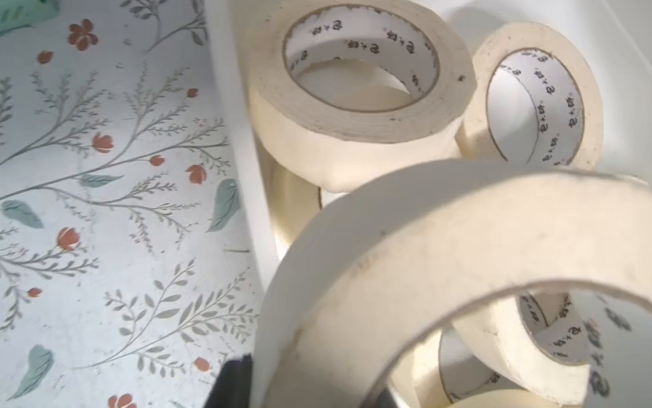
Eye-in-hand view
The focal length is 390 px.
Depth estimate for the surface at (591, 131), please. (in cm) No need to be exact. 30
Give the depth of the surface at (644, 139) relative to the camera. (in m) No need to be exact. 0.35
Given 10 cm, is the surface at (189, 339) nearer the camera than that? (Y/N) N
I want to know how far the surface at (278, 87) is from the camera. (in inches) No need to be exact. 7
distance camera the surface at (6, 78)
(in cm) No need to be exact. 20
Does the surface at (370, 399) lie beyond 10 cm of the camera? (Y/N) N
